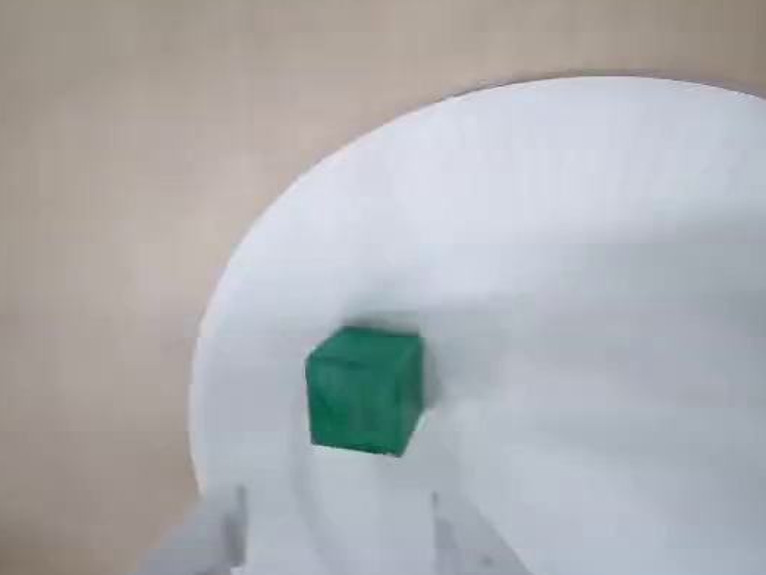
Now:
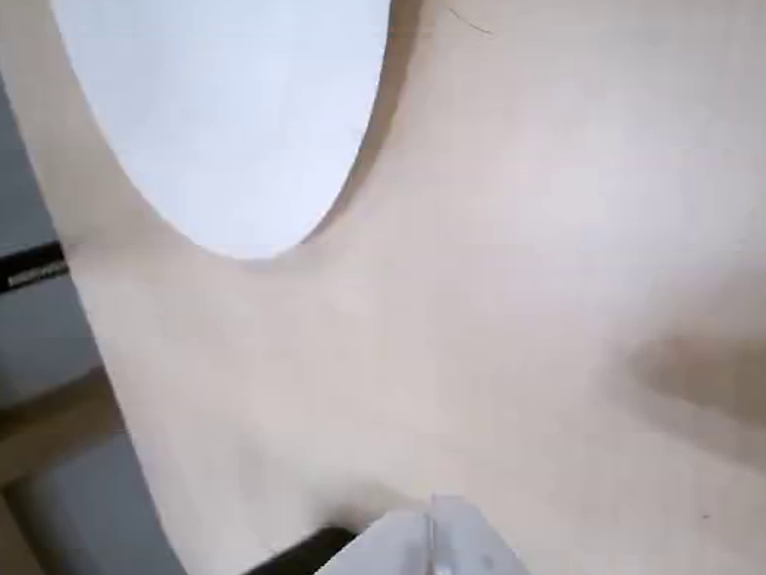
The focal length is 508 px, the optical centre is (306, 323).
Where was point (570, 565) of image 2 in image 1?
out of view
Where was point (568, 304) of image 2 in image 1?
out of view
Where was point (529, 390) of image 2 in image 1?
out of view
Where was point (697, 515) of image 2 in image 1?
out of view
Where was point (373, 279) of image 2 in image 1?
out of view
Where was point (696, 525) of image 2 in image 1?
out of view
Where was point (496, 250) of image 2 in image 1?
out of view
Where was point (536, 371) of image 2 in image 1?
out of view
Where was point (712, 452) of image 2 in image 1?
out of view
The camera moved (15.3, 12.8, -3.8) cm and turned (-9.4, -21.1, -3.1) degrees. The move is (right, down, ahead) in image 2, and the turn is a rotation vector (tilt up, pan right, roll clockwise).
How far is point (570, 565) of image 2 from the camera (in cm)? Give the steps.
Same point in image 1: out of view, so can't triangulate
Estimated depth ~ 13.9 cm
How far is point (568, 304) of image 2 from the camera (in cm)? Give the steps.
Same point in image 1: out of view, so can't triangulate
Estimated depth ~ 11.0 cm
